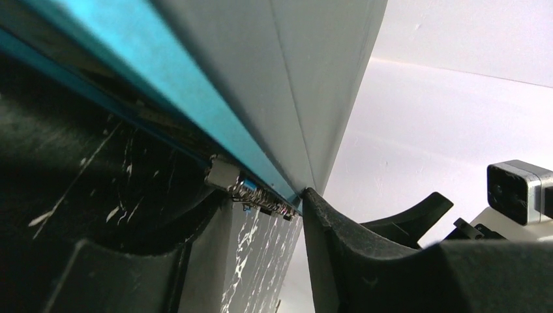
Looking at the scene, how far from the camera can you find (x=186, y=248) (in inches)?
2.79

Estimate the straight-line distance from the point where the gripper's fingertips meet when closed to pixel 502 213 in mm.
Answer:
215

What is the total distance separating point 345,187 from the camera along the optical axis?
2.459 feet

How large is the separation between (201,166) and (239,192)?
5.1 cm

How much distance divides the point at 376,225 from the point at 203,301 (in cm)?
22.7

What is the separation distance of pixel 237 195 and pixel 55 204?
45 mm

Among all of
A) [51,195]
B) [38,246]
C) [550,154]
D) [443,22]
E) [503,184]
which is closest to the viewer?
[38,246]

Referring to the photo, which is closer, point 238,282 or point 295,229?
point 238,282

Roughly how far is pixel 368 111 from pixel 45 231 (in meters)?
0.766

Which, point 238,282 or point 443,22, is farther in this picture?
point 443,22

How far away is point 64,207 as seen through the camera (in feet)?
0.223

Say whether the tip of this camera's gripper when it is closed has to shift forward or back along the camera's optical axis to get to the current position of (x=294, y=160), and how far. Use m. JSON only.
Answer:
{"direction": "back", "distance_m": 0.056}

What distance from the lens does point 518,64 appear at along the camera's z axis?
1.953 ft

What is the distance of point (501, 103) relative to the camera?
0.672m

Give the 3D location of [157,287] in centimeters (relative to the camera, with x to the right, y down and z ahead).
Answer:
(-2.1, 2.4, 5.2)

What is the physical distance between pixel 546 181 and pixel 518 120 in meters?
0.610

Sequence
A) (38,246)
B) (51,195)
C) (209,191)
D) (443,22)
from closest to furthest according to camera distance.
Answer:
(38,246) < (51,195) < (209,191) < (443,22)

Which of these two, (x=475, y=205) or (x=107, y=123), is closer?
(x=107, y=123)

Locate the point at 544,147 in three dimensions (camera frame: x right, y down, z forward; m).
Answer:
(0.628, -0.028, 0.640)

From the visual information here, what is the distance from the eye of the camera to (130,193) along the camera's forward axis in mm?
89

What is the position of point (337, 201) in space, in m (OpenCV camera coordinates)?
(0.176, 0.114, 0.752)

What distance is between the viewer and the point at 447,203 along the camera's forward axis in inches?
10.28

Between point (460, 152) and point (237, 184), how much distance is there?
774mm

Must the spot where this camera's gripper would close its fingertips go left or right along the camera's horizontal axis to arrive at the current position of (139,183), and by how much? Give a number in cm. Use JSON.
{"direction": "left", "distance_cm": 4.1}

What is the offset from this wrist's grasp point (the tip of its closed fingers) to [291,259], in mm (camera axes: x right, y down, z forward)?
(59, 258, 626)

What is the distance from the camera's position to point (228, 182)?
75 mm

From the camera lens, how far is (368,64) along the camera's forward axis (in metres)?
0.764
